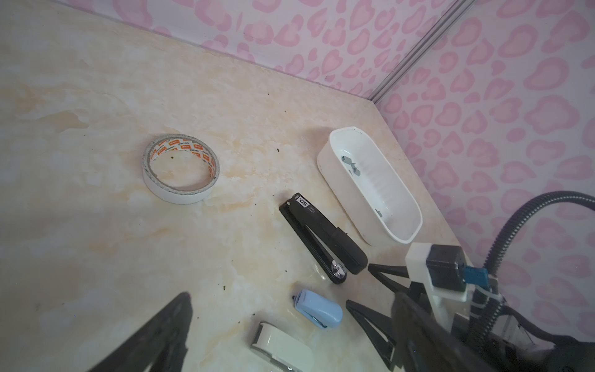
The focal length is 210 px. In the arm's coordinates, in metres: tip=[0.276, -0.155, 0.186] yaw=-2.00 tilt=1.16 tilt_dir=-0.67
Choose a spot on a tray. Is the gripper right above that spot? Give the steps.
Tray: at (350, 200)
Going straight down, the gripper lands at: (204, 330)
Gap right in the picture: about 0.225 m
Gap up in the picture: about 0.204 m
Picture right, in the arm's axes = (cos(yaw), sin(yaw)) = (cos(-2.00), sin(-2.00)) = (-0.416, -0.909)
Picture up, in the arm's axes = (-sin(yaw), cos(yaw)) = (0.909, -0.416)
Move = gap right * picture right + gap up * picture up = 0.225 * (-0.416, -0.909) + 0.204 * (0.909, -0.416) = (0.092, -0.289) m
Target = tip + move = (0.276, -0.155) + (0.092, -0.289) = (0.368, -0.444) m
Length of the move = sqrt(0.092^2 + (-0.289)^2) = 0.303 m
Lined up (within 0.02 m)? 0.303 >= 0.02, so no
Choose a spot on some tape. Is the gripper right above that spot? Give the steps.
Tape: at (180, 170)
Going straight down, the gripper lands at: (204, 330)
Gap right in the picture: about -0.072 m
Gap up in the picture: about 0.175 m
Picture right, in the arm's axes = (cos(yaw), sin(yaw)) = (cos(-2.00), sin(-2.00)) = (-0.416, -0.909)
Picture up, in the arm's axes = (-sin(yaw), cos(yaw)) = (0.909, -0.416)
Move = gap right * picture right + gap up * picture up = -0.072 * (-0.416, -0.909) + 0.175 * (0.909, -0.416) = (0.189, -0.007) m
Target = tip + move = (0.276, -0.155) + (0.189, -0.007) = (0.465, -0.162) m
Length of the move = sqrt(0.189^2 + (-0.007)^2) = 0.189 m
Lined up (within 0.02 m)? 0.189 >= 0.02, so no
